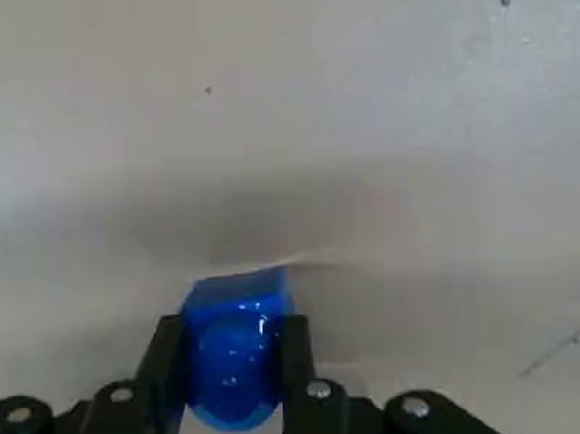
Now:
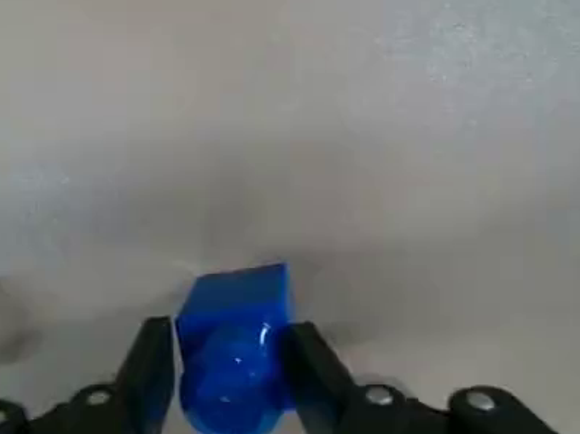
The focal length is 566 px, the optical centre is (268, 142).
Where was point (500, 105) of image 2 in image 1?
[18, 51]
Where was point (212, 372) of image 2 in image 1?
moved
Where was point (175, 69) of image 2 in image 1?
out of view
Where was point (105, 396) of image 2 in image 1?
on the gripper
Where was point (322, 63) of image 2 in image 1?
out of view
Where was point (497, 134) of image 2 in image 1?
[13, 75]
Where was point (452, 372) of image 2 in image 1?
out of view
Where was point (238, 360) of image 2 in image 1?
moved
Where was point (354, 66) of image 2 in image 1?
out of view
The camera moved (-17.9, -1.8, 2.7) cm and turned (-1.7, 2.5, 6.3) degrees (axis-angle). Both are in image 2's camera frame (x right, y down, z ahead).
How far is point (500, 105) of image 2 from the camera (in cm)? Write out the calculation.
Same point in image 1: (18, 51)
Lens distortion: small
With the camera's turn undone = (18, 51) rotated by (1.7, -2.5, -6.3) degrees = (-23, 62)
Shift in x = -23 - 500 = -523 px
Pixels from centre = -23 - 268 = -291 px
Depth = (focal length · move right - pixels from centre · move ahead) / shift = (566 · (-17.9) - (-291) · 2.7) / (-523) = (-10131.4 - (-785.7)) / (-523) = -9345.7 / (-523) = 17.9 cm
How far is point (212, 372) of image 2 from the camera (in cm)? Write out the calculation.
Same point in image 1: it moved, so can't triangulate
Depth by eye ≈ 13.9 cm
